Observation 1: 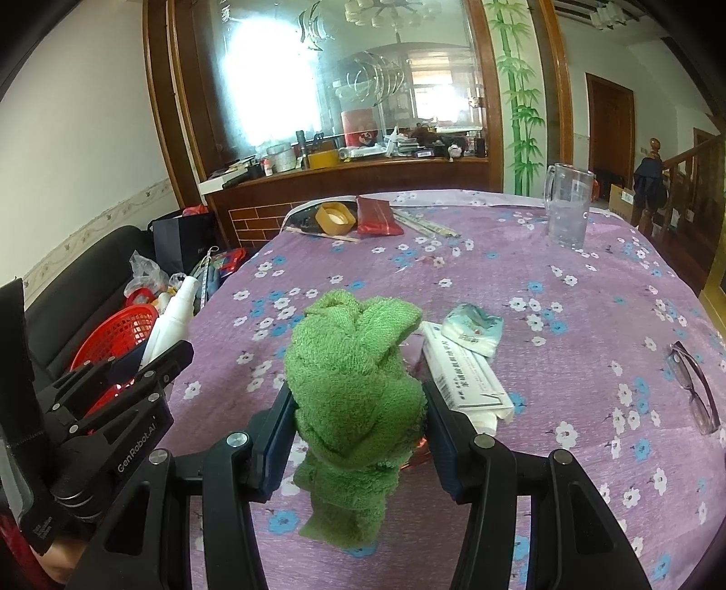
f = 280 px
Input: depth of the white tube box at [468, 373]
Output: 20.5 cm.
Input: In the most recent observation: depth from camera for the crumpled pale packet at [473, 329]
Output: 23.0 cm.
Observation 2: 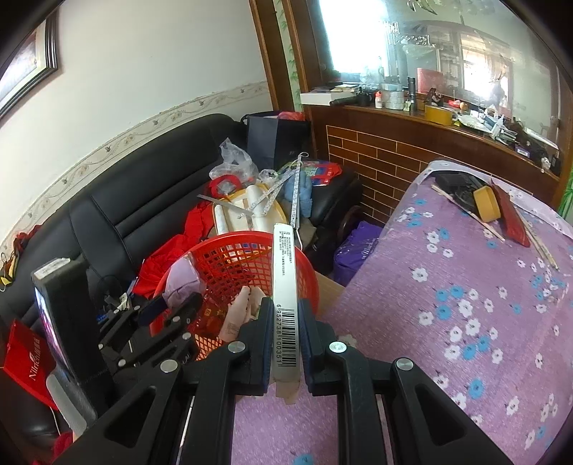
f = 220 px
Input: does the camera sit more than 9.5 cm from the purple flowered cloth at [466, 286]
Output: Yep.
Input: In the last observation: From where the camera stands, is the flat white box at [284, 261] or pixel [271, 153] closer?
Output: The flat white box at [284, 261].
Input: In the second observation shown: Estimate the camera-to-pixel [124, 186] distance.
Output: 76.2 cm.
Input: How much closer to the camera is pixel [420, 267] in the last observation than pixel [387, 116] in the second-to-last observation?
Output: 57.0 cm.
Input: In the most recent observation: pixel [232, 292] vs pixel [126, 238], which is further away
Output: Pixel [126, 238].
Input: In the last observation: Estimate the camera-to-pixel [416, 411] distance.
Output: 3.9 cm.
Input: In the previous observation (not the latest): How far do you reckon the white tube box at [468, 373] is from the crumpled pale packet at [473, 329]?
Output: 4.4 cm.
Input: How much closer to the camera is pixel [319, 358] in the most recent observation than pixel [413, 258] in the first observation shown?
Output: 35.2 cm.
